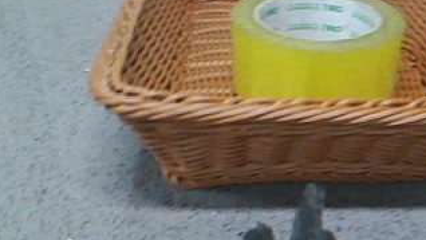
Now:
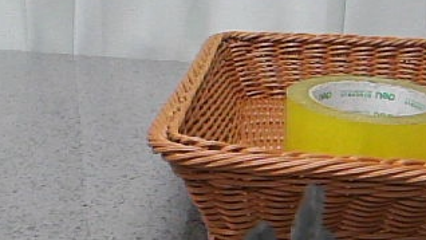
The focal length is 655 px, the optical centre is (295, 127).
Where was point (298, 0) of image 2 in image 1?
out of view
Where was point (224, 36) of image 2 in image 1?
out of view
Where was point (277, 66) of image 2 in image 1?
out of view
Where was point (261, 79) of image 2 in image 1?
out of view
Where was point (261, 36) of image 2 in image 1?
out of view
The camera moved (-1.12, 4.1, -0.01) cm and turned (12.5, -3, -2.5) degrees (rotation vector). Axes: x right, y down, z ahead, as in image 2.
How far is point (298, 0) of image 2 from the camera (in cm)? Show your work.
Same point in image 1: out of view, so can't triangulate
Depth ~ 76.4 cm
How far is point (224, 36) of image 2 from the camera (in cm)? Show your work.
Same point in image 1: out of view, so can't triangulate
Depth ~ 60.5 cm
